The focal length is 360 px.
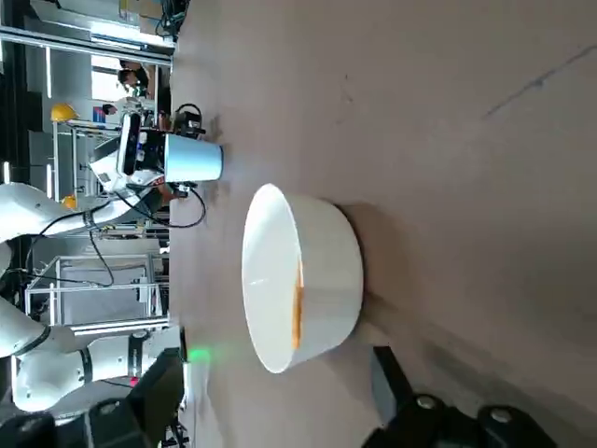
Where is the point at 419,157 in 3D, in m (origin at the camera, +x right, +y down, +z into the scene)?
(0.057, -0.033, 0.173)

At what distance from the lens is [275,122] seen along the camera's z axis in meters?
0.358

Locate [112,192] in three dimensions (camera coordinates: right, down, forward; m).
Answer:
(-0.328, -0.057, 0.629)

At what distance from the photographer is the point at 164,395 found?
121 millimetres

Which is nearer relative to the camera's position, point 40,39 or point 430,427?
point 430,427

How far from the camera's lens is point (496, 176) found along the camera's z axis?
0.444 ft

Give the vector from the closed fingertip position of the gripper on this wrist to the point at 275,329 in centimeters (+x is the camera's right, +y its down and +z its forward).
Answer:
(-0.9, 2.0, 10.4)

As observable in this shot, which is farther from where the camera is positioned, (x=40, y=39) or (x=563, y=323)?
(x=40, y=39)

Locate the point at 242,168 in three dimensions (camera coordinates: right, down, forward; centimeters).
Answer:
(-7.4, -7.4, 46.9)

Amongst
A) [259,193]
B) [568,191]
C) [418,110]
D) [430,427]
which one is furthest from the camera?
[259,193]

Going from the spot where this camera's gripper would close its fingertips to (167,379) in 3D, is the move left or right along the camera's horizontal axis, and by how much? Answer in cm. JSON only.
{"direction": "left", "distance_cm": 3.7}

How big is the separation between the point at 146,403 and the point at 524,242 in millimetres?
134

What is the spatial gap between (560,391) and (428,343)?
0.057 metres

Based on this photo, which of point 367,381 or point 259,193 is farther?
point 259,193

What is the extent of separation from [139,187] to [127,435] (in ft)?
1.968

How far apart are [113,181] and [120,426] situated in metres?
0.601

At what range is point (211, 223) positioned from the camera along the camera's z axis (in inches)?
26.77

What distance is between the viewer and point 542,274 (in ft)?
0.391

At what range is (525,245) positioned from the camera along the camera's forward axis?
12.5cm

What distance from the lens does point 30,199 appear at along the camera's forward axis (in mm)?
675

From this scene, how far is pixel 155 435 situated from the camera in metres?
0.113

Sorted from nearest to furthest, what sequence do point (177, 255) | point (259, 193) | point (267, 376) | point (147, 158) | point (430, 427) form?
point (430, 427), point (259, 193), point (267, 376), point (147, 158), point (177, 255)

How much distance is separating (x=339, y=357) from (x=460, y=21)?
7.90 inches

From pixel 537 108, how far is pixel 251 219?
198mm

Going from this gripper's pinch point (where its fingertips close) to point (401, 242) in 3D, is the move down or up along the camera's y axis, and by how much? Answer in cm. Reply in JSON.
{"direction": "up", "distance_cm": 4.6}

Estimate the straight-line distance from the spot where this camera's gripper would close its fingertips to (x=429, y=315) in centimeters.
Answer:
7.1

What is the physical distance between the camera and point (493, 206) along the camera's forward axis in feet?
0.447
